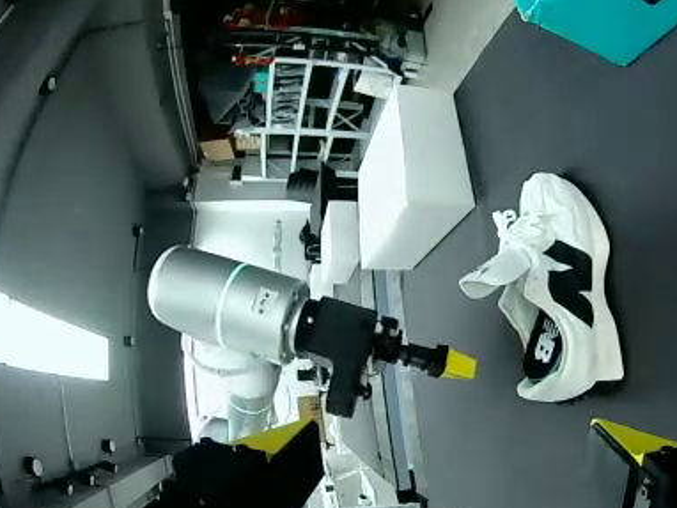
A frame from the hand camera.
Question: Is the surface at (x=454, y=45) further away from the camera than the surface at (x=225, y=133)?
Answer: No

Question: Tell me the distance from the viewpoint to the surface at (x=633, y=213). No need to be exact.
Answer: ~31 centimetres

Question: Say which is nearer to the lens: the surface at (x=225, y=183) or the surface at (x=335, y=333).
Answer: The surface at (x=335, y=333)

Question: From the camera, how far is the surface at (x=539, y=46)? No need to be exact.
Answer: ~47 centimetres

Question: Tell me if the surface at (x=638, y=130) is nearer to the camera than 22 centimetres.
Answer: No

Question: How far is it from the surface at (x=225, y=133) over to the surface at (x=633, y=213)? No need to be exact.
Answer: ~516 centimetres

